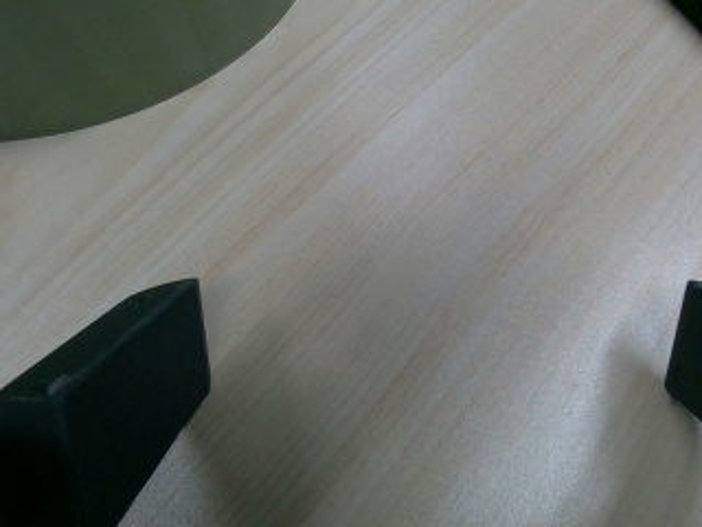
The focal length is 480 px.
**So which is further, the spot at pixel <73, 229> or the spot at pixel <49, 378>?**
The spot at pixel <73, 229>

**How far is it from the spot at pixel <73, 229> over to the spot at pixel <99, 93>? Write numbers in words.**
Four centimetres

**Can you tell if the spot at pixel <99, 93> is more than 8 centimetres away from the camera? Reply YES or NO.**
YES

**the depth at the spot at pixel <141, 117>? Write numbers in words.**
Fourteen centimetres

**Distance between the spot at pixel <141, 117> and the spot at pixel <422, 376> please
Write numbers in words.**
Ten centimetres

